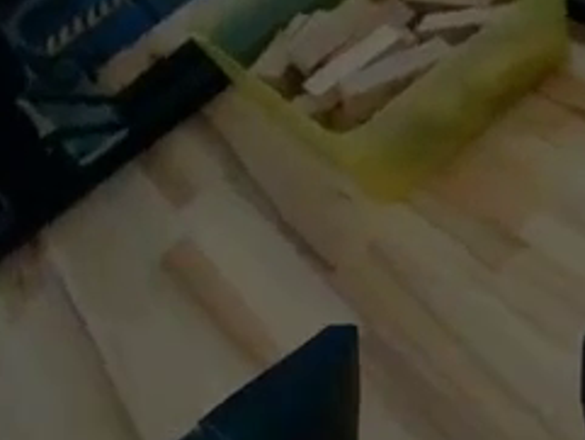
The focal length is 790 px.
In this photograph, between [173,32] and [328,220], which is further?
[173,32]

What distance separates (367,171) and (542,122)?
11.5cm

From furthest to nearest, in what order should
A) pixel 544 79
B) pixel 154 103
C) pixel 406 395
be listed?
pixel 154 103
pixel 544 79
pixel 406 395

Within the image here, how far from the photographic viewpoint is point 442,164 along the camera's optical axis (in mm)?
495

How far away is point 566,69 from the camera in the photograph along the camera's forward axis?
501 mm

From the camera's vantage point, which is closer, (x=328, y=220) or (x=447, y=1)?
(x=328, y=220)

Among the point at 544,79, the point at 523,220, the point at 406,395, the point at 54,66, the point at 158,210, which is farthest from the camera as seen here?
the point at 54,66

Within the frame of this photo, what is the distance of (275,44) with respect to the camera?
633 mm

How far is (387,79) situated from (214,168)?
172mm

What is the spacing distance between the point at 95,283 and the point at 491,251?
0.291m

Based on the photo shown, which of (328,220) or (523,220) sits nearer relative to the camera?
(523,220)

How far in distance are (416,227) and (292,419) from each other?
401 millimetres

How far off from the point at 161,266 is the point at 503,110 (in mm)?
254

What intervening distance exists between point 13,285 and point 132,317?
13.7cm

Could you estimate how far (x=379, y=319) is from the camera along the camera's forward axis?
437 mm

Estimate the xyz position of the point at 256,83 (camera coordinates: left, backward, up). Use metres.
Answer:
(0.023, -0.551, 0.093)

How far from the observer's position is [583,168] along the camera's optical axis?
438mm

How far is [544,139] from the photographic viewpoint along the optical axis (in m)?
0.468

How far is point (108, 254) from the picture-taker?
598 mm

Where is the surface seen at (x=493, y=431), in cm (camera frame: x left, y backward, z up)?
(-9.4, -36.0, -9.9)

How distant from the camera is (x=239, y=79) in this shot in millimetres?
618

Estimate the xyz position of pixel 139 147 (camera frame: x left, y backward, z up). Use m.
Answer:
(0.122, -0.672, 0.060)

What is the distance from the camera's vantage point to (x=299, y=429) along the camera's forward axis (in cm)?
7.5
